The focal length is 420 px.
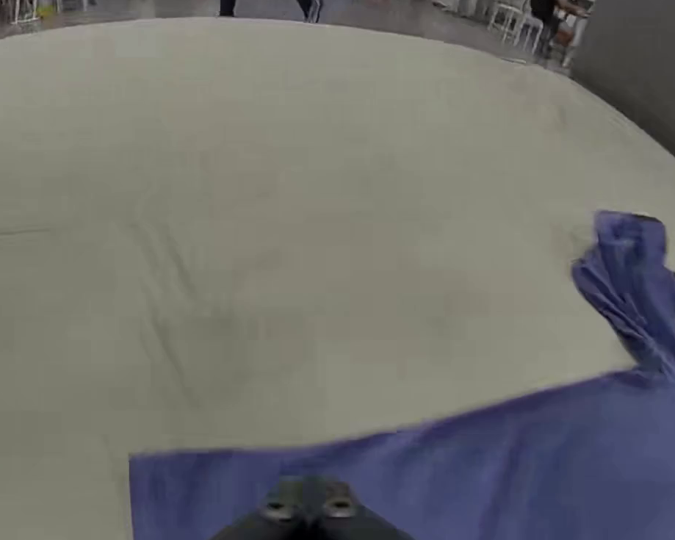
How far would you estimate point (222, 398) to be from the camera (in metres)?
0.231

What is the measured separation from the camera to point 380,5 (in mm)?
4955

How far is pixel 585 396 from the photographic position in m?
0.273

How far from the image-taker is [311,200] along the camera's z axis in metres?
0.391

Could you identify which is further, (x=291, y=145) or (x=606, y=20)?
(x=606, y=20)

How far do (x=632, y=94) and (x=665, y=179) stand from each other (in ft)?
1.420

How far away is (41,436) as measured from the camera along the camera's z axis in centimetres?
18.5

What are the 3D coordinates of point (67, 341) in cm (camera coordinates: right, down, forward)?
(-17.7, 4.5, 23.4)

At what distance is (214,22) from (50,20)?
12.201ft

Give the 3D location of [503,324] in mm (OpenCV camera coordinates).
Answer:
(133, 42, 318)

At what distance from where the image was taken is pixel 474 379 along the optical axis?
0.274 meters

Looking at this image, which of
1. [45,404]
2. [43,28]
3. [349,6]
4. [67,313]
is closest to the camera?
[45,404]

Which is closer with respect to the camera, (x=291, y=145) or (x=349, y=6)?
(x=291, y=145)

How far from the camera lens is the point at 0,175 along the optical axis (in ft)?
1.147

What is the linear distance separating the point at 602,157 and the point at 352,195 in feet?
1.855

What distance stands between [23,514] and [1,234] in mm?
253

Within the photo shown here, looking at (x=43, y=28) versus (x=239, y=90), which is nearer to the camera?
(x=239, y=90)

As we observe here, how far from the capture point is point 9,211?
1.027 ft

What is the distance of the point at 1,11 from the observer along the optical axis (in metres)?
3.197

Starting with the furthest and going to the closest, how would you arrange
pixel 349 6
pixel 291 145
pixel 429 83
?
pixel 349 6 → pixel 429 83 → pixel 291 145

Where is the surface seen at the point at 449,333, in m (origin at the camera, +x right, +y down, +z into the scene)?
(0.083, 0.046, 0.300)

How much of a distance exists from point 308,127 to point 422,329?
1.038 feet

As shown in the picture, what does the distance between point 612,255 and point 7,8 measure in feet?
18.750
